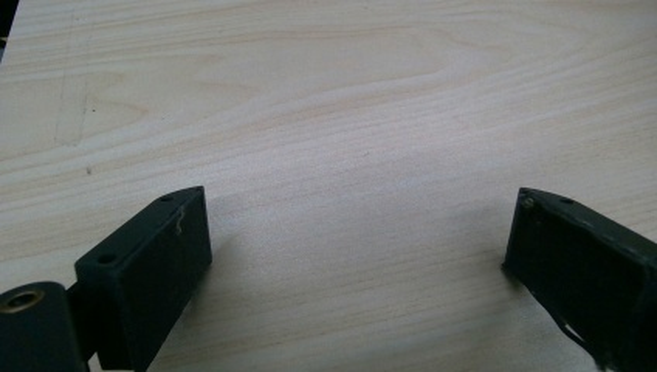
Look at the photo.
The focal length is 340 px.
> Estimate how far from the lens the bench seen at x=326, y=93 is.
Around 13.9 cm.
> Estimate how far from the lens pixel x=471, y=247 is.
Around 11.2 cm.
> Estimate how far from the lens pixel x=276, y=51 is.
Around 15.0 cm.
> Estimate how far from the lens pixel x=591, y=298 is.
Around 6.4 cm.
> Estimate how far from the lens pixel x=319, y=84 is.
Around 14.2 cm.
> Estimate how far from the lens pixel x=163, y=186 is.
Around 12.3 cm.
